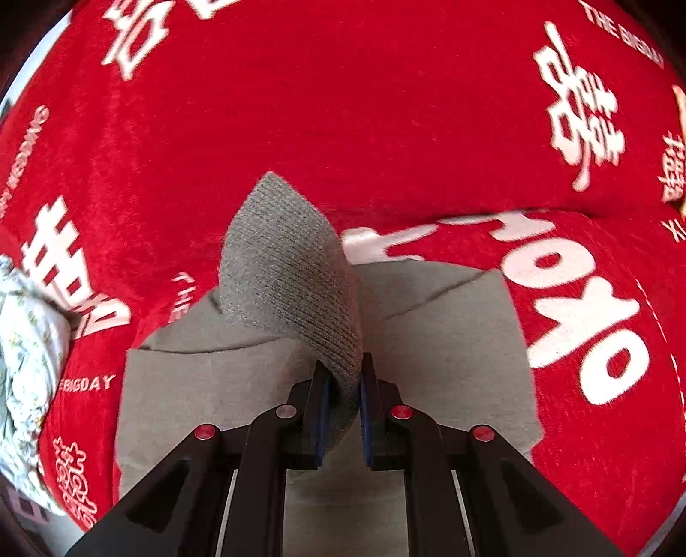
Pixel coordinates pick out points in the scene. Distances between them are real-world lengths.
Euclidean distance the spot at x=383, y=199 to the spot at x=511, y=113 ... 15.7 cm
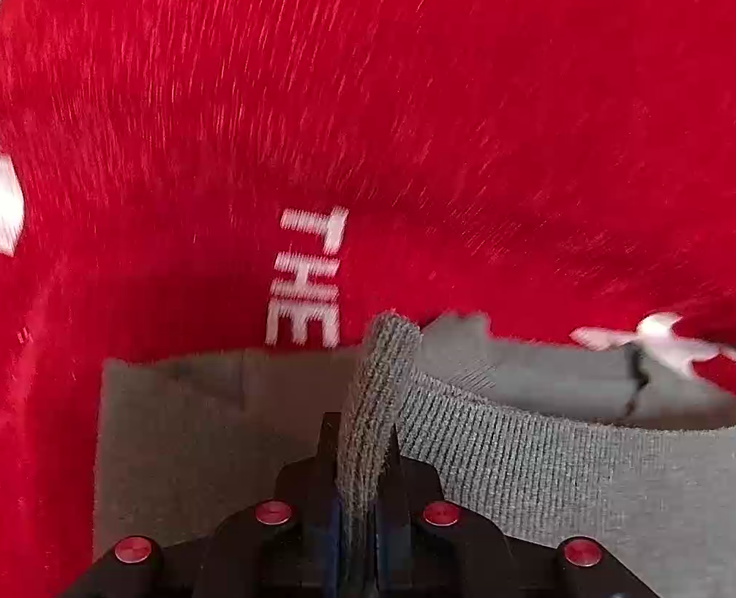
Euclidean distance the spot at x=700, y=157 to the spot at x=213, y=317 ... 24.2 cm
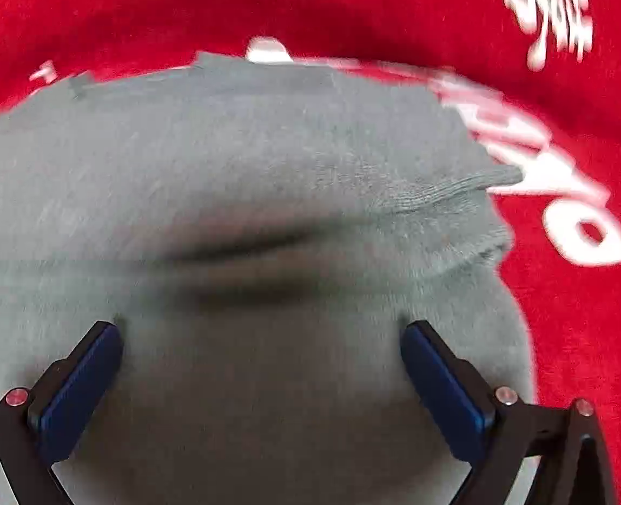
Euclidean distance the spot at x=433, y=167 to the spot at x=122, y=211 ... 15.0 cm
